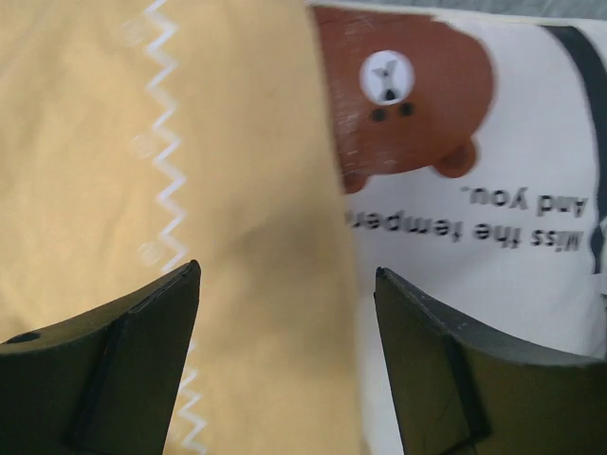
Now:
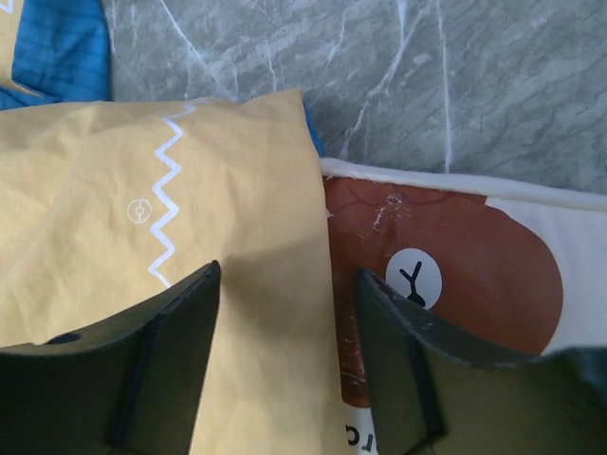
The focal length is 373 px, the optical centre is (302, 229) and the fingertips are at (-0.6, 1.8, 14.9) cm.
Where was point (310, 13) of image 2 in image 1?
out of view
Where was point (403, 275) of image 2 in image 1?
[376, 74]
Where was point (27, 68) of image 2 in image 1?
out of view
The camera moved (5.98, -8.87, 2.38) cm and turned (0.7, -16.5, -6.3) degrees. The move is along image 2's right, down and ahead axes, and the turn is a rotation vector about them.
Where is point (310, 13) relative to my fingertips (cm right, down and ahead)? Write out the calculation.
In image 1: out of view, so can't triangulate
Estimated depth ≈ 21.3 cm
Right of the camera ≈ 0.5 cm
Down from the camera ≈ -12.5 cm
Offset = (right, down, depth) - fingertips = (0.5, -12.5, 21.3) - (-0.6, 1.8, 14.9) = (1.1, -14.3, 6.4) cm
Between the fingers? no
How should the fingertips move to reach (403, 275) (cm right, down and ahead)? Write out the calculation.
In image 1: (376, 74)
Lens distortion: small
With the camera's turn undone = (376, 74) rotated by (-0.7, 16.5, 6.3) degrees = (516, 78)
Shift in y = 78 - 275 = -197 px
Pixels from centre = 78 - 229 = -151 px
Depth = (focal length × move down - pixels from centre × move ahead) / shift = (373 × (-8.87) - (-151) × 2.38) / (-197) = (-3308.51 - (-359.38)) / (-197) = -2949.13 / (-197) = 15.0 cm
Right of the camera = (x - centre x) × depth / focal length = (403 - 302) × 15.0 / 373 = 4.1 cm
Down from the camera = (y - centre y) × depth / focal length = (275 - 229) × 15.0 / 373 = 1.8 cm
Offset = (right, down, depth) - fingertips = (4.1, 1.8, 15.0) - (-0.6, 1.8, 14.9) = (4.7, 0.0, 0.1) cm
Between the fingers? maybe
